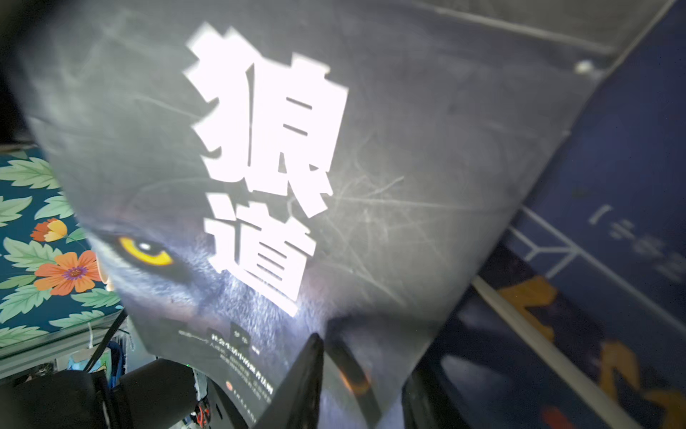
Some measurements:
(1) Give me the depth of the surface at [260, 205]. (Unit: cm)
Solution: 8.8 cm
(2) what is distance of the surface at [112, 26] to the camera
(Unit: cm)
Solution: 7.2 cm
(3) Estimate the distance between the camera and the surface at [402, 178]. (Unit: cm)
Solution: 6.3 cm
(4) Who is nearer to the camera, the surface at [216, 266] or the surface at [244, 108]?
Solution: the surface at [244, 108]
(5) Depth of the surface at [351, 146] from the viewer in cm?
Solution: 6.5 cm
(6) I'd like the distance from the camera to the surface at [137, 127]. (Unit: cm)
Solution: 8.2 cm
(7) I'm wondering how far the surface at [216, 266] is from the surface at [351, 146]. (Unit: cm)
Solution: 9.1 cm
